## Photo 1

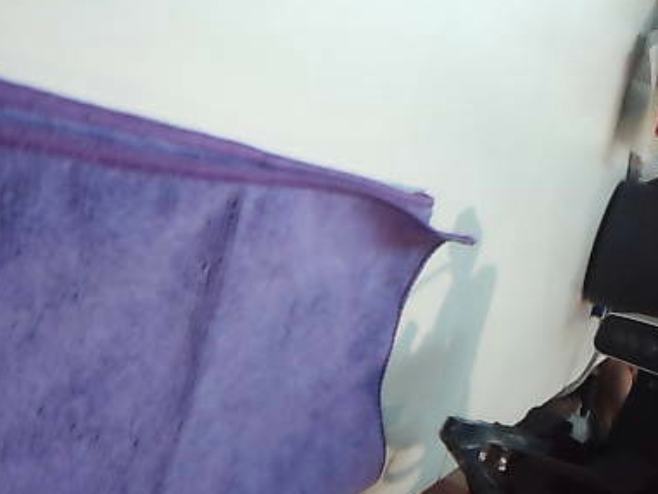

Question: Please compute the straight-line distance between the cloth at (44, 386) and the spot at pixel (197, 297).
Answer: 5.7 centimetres

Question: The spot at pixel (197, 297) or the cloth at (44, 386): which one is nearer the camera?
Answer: the cloth at (44, 386)

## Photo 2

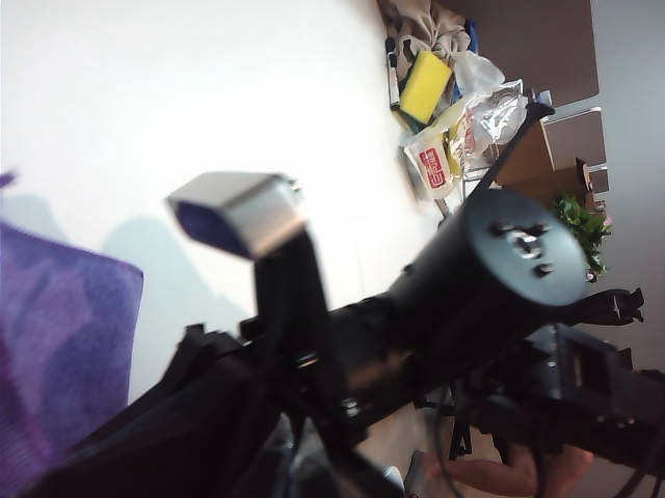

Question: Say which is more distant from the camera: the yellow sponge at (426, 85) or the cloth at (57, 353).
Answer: the yellow sponge

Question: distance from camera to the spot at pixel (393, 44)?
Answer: 85.0 centimetres

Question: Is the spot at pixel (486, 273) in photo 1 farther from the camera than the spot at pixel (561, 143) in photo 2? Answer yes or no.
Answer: no

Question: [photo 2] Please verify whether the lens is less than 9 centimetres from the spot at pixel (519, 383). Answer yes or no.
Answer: no

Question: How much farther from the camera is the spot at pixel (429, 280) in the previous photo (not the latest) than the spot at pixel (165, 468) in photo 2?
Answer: 25.6 centimetres

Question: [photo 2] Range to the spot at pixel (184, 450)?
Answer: 16.3 centimetres

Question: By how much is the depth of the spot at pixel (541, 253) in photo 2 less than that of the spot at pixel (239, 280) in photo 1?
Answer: 6.1 centimetres

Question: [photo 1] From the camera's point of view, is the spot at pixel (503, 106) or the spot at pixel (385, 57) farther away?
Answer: the spot at pixel (503, 106)

